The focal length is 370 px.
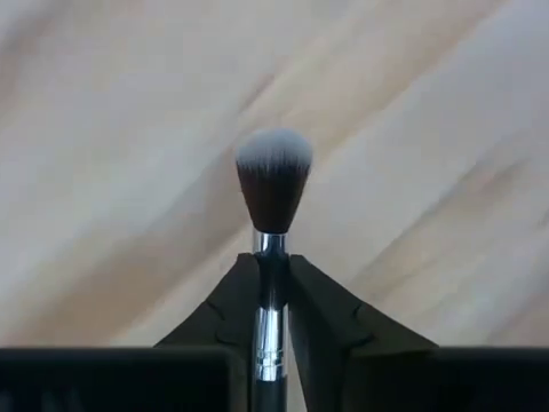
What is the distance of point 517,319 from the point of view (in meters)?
0.159

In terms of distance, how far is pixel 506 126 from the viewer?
170mm

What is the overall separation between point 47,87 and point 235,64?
82 millimetres

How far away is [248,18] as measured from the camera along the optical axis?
0.541 feet

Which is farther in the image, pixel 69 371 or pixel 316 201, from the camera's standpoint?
pixel 316 201

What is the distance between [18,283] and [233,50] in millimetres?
133

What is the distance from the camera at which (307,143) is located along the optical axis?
0.160 meters

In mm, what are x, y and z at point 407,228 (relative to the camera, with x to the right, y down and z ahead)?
(55, 9, 160)

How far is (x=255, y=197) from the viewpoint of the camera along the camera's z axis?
9.5cm

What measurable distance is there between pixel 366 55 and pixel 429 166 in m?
0.056

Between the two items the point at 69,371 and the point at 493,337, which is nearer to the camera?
the point at 69,371

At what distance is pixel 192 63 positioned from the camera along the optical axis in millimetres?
159

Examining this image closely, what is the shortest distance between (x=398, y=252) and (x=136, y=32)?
0.147 meters

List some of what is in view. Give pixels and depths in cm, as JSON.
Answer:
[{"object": "silver ferrule", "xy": [270, 275], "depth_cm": 9.7}]

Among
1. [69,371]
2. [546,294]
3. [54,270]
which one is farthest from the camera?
[546,294]

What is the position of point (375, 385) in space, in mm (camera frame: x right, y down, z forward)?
(14, 24, 52)

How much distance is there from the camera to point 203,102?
15.8 centimetres

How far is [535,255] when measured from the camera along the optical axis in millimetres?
164
